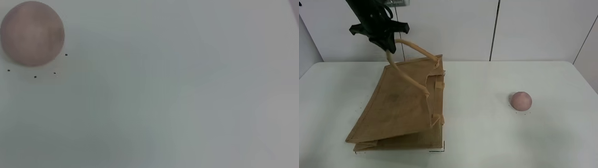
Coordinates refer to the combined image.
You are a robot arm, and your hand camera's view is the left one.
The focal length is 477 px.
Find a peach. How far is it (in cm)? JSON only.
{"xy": [32, 33], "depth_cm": 40.0}
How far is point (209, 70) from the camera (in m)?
0.459
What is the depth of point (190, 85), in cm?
44.3
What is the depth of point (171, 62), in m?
0.461
